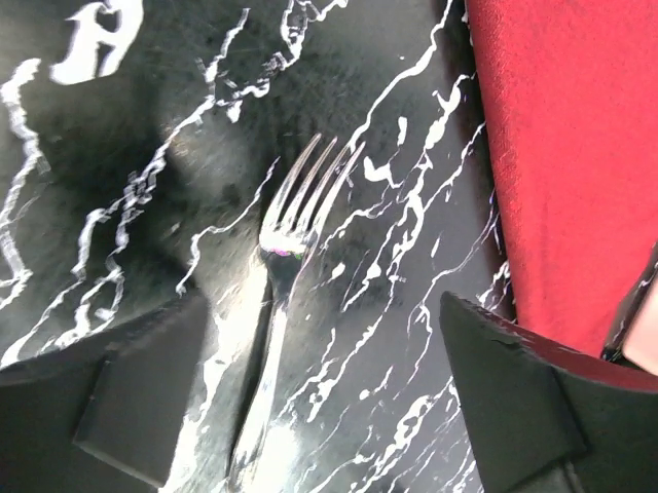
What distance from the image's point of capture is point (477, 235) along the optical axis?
0.743ft

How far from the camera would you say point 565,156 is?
22.9 cm

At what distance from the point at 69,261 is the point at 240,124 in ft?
0.23

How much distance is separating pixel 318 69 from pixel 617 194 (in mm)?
250

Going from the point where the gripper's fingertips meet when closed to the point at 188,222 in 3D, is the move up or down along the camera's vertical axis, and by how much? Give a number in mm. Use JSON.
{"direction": "up", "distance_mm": 29}

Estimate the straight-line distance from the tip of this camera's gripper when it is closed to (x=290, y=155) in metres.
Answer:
0.06

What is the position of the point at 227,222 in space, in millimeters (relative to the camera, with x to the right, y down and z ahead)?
(-38, -10, 150)

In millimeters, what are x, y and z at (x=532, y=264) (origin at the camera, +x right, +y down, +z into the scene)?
(122, 9, 241)

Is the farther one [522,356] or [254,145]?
[254,145]

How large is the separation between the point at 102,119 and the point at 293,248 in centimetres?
8.2

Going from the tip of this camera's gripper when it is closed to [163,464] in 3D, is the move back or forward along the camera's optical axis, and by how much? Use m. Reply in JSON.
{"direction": "back", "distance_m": 0.040}

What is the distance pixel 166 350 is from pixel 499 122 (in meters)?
0.17

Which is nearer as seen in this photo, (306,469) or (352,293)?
(352,293)

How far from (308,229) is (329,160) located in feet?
0.10

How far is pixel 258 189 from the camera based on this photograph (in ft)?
0.49

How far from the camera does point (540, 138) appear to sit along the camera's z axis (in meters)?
0.20

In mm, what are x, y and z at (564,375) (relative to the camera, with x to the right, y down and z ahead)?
(45, 24, 76)

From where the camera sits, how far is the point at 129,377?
0.09m

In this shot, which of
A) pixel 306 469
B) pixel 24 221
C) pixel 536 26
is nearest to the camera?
pixel 24 221

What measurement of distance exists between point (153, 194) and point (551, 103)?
0.19 m

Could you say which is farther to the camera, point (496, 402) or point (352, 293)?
point (352, 293)

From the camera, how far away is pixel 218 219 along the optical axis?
0.484 feet

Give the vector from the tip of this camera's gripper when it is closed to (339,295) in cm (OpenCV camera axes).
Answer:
(0.6, 0.2, 4.3)

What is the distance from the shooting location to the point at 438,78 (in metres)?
0.17

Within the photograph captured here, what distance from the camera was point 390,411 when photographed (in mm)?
255

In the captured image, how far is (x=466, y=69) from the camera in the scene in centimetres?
17.6

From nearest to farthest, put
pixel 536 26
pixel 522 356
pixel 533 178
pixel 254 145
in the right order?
pixel 522 356
pixel 254 145
pixel 536 26
pixel 533 178
